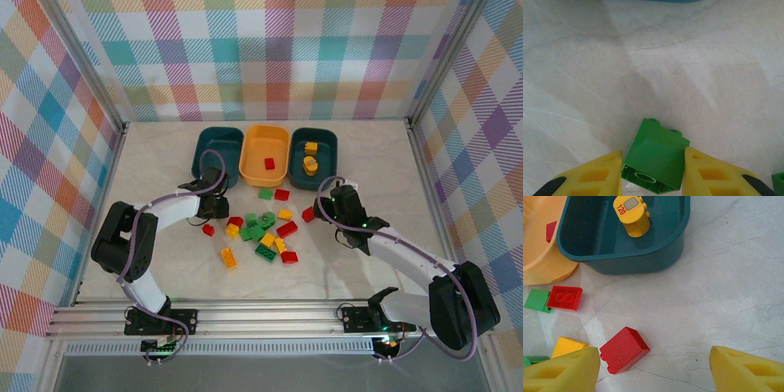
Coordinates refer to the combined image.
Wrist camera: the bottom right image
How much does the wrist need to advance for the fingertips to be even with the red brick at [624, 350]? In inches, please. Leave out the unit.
2.1
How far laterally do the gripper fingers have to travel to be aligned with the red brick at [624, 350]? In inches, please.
left 1.2
